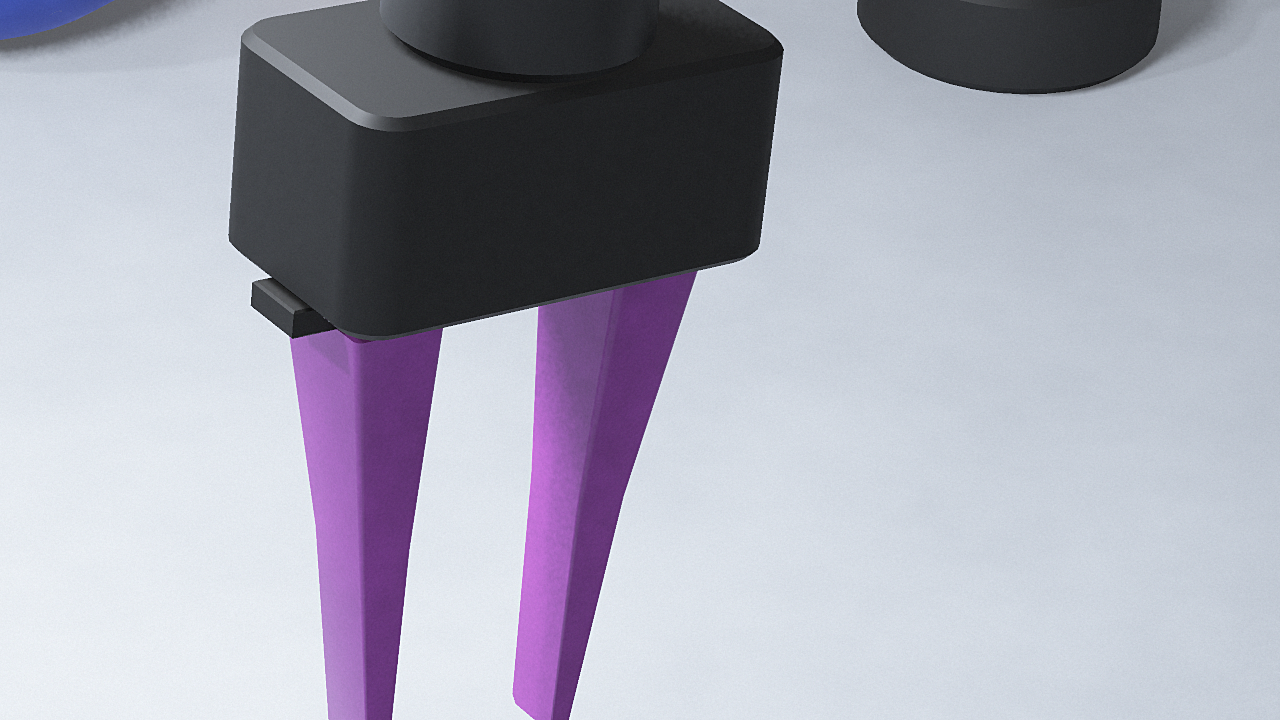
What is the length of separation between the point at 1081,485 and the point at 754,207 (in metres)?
0.326

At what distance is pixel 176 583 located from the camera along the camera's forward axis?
113.9 cm

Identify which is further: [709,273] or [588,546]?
[709,273]

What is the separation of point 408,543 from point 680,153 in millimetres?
97

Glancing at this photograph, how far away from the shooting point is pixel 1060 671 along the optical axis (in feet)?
3.687

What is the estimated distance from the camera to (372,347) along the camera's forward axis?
0.865 meters

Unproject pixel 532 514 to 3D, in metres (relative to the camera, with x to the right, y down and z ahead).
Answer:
(-0.022, 0.032, 0.938)

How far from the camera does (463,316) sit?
0.857 meters

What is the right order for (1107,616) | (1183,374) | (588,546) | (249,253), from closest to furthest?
(249,253) → (588,546) → (1107,616) → (1183,374)

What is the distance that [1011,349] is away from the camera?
49.40 inches

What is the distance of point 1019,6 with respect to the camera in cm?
136.5

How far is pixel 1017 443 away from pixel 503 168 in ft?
1.285

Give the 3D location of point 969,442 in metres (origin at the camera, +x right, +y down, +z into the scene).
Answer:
(0.088, 0.022, 1.213)

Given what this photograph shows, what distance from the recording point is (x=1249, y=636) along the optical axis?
1.141 meters

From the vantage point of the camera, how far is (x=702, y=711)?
110.3cm

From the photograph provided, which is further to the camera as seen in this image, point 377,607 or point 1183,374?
point 1183,374

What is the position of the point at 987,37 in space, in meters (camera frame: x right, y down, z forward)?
(0.105, -0.097, 1.371)

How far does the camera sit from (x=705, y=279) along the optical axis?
128.0 cm

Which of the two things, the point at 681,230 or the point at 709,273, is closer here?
the point at 681,230

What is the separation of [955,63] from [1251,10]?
0.117 meters

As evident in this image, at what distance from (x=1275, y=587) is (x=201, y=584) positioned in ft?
0.898

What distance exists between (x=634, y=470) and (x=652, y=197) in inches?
12.83

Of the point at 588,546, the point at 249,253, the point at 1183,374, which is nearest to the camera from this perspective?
the point at 249,253
